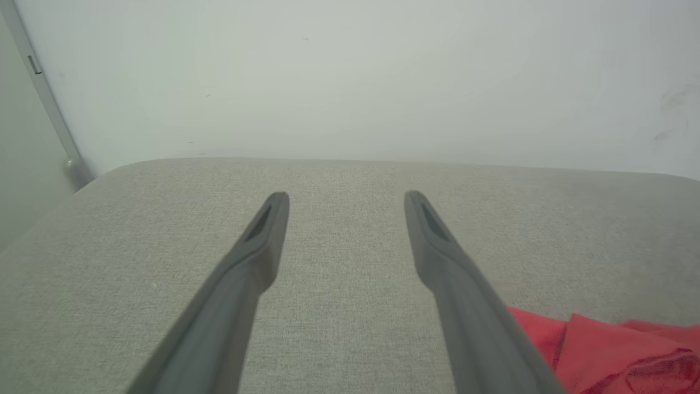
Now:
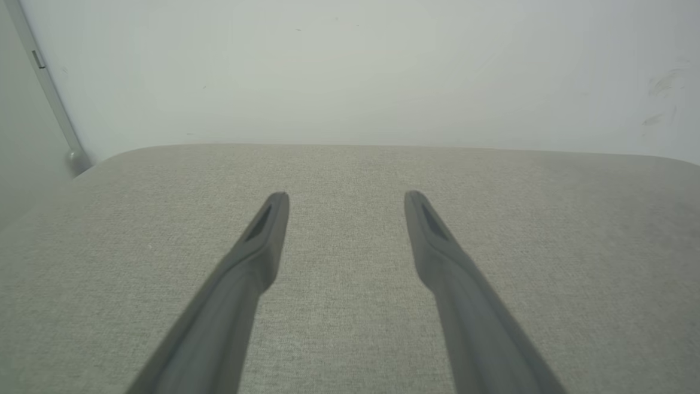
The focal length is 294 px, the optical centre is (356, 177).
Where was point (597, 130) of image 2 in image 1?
[600, 135]
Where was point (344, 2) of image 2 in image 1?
[347, 7]
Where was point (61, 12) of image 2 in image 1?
[57, 17]
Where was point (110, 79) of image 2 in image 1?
[108, 84]
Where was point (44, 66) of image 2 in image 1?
[40, 71]
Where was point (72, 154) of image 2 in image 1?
[69, 162]
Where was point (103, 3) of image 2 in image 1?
[100, 8]
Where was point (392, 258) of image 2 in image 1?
[399, 282]
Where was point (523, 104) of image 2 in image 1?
[526, 110]
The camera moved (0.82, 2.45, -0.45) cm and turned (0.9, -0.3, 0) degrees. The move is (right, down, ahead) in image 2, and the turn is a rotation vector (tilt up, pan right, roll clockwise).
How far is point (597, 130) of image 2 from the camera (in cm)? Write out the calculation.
Match in image 1: (600, 135)
Lens distortion: too large to triangulate
Depth by eye ≈ 70.6 cm
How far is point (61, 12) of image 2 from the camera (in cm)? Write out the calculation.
Match in image 1: (57, 17)
Lens distortion: too large to triangulate
Depth by eye ≈ 55.6 cm
